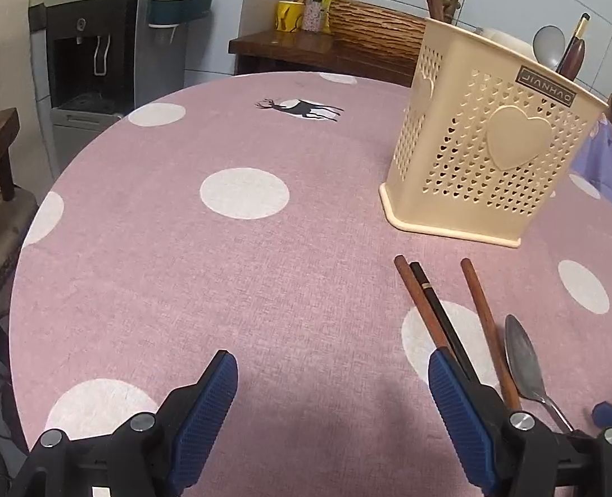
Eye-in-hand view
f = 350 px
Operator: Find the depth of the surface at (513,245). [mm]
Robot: About 268mm from the camera.
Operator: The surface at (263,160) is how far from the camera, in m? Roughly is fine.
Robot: I'd estimate 0.31m.
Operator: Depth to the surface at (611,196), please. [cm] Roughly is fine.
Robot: That's 64cm.
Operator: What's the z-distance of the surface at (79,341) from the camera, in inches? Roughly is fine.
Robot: Around 6in.
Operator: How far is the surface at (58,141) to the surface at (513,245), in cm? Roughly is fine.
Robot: roughly 111cm
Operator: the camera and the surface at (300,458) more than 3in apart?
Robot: yes
